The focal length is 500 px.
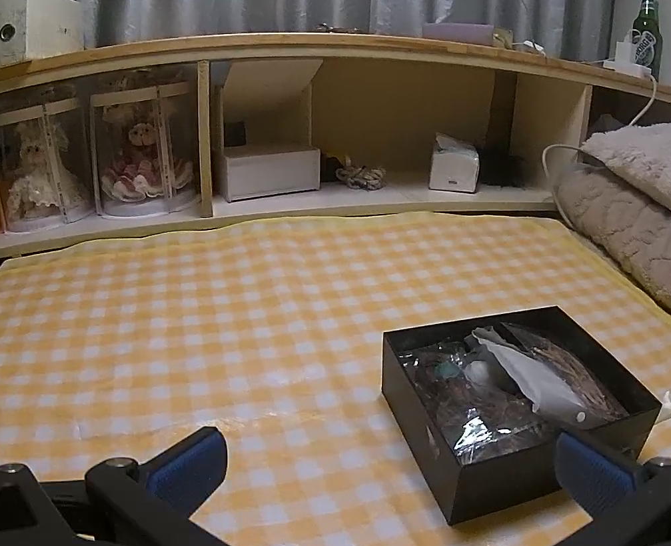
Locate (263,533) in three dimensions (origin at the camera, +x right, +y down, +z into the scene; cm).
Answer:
(-5.7, 18.8, 32.7)

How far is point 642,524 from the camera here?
6.3cm

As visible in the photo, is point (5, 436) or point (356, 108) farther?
point (356, 108)

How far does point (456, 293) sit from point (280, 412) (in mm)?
301

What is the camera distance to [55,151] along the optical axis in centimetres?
74.7

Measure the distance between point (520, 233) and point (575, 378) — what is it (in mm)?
453

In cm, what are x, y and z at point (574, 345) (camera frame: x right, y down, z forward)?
(24.2, 7.1, 46.1)

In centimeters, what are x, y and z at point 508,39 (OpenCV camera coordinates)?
(30.0, -43.1, 79.3)

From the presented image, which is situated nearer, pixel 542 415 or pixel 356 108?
pixel 542 415

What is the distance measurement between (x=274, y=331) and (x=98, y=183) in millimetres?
481

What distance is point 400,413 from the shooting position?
1.387 feet

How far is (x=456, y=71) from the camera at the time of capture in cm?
101.9

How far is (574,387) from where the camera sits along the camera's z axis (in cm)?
38.8

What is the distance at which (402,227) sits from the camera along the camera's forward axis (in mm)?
808

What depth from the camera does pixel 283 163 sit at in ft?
2.838

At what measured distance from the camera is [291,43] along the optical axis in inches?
27.15

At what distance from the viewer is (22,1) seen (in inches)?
21.08

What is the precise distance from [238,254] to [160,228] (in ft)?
0.521

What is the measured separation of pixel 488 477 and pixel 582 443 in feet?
0.753

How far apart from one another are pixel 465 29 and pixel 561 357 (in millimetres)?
621

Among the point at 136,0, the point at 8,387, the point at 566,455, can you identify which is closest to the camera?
the point at 566,455

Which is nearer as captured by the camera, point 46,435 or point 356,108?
point 46,435

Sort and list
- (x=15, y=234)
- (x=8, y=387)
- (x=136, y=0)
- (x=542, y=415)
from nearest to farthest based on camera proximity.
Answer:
(x=542, y=415) → (x=8, y=387) → (x=15, y=234) → (x=136, y=0)
